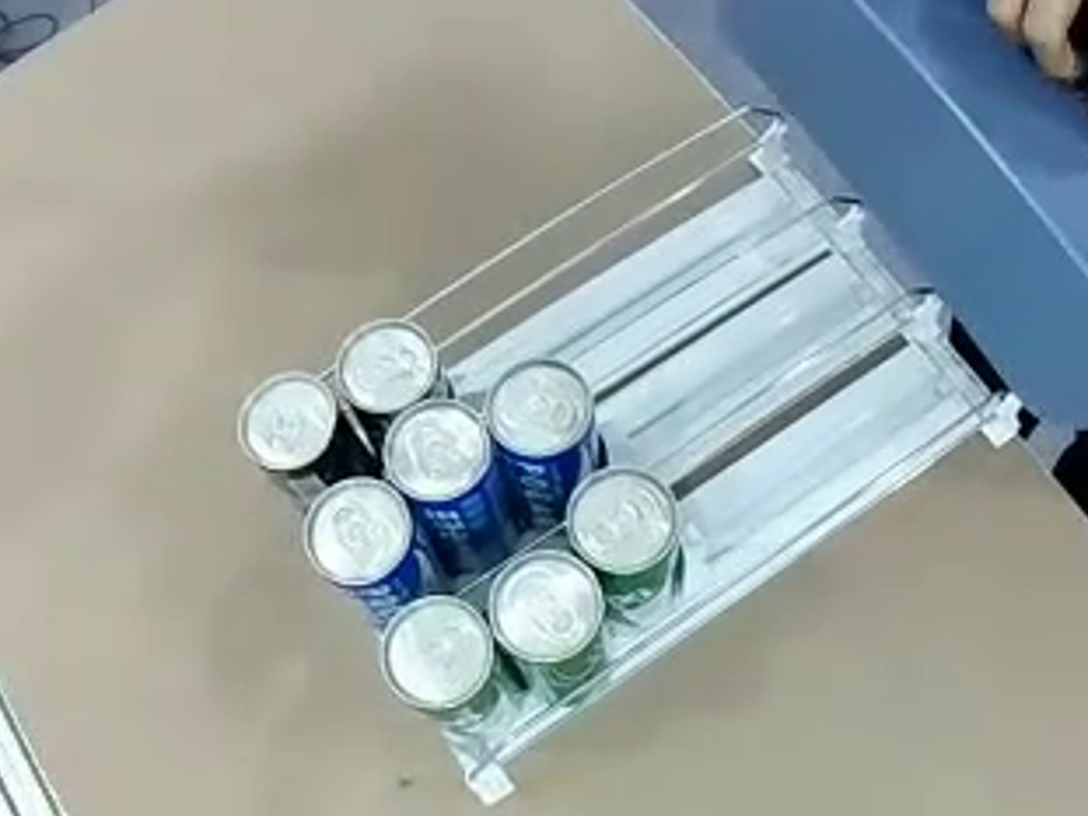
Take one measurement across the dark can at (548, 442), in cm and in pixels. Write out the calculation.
Physical span ≈ 4.6 cm
Edge pixels: (501, 456), (596, 430)
Apparent span = sqrt((596 - 501)^2 + (456 - 430)^2) = 98 px
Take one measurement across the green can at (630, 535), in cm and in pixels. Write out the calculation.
Physical span ≈ 4.8 cm
Edge pixels: (583, 559), (677, 512)
Apparent span = sqrt((677 - 583)^2 + (559 - 512)^2) = 105 px
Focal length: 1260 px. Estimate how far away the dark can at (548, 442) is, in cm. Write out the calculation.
Depth = focal length * physical span / apparent span = 1260 * 4.6 / 98 = 59.1 cm
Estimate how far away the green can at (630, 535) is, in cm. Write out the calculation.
Depth = focal length * physical span / apparent span = 1260 * 4.8 / 105 = 57.6 cm
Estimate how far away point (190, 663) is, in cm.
70.3
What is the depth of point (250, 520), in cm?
72.8
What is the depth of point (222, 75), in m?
0.83
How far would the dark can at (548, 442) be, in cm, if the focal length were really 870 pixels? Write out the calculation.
Depth = focal length * physical span / apparent span = 870 * 4.6 / 98 = 40.8 cm
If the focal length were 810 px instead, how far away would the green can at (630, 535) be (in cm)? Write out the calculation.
Depth = focal length * physical span / apparent span = 810 * 4.8 / 105 = 37.0 cm
